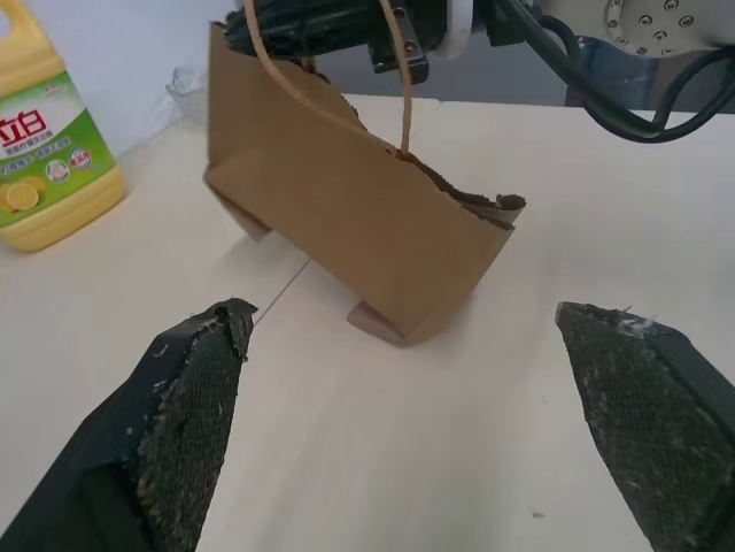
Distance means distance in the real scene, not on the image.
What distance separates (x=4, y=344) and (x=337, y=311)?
0.981ft

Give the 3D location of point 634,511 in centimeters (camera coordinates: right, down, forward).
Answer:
(4.5, 3.9, 7.4)

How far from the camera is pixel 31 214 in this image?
47.2cm

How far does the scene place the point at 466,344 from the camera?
1.043ft

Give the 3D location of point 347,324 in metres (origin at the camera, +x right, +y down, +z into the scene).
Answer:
(-0.015, 0.038, 0.349)

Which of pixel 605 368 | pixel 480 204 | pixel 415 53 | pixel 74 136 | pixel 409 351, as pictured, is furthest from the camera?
pixel 74 136

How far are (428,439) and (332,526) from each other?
0.238ft

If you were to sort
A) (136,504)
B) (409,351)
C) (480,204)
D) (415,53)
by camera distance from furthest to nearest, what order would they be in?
1. (409,351)
2. (480,204)
3. (415,53)
4. (136,504)

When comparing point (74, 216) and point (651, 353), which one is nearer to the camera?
point (651, 353)

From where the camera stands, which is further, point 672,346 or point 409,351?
point 409,351

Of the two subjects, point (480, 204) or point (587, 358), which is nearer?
point (587, 358)

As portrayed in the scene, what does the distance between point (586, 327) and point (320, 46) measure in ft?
0.611

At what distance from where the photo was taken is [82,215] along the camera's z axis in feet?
1.684

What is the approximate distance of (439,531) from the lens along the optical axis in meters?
0.230

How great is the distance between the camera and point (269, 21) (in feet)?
0.688

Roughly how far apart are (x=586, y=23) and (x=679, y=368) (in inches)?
8.97

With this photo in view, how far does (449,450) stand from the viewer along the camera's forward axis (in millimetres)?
262

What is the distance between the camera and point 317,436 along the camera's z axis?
28.1cm

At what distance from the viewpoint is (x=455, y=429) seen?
272 millimetres

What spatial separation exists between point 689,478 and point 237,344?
0.080m

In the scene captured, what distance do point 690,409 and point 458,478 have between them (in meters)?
0.209

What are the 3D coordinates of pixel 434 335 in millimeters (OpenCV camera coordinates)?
(49, 43, 327)

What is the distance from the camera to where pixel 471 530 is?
22.8 centimetres
